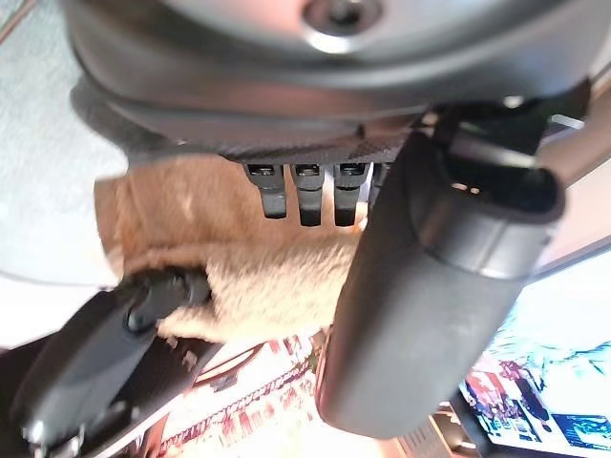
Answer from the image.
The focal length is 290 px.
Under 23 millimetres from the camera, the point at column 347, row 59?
No

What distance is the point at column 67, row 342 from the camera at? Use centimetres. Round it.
It's 14 centimetres away.

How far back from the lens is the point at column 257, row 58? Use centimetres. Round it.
I'd say 4 centimetres.

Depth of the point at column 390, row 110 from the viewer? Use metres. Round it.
That's 0.05 metres.

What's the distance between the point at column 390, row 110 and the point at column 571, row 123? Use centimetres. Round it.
Just about 3 centimetres.

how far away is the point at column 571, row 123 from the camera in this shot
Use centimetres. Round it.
It's roughly 5 centimetres from the lens.

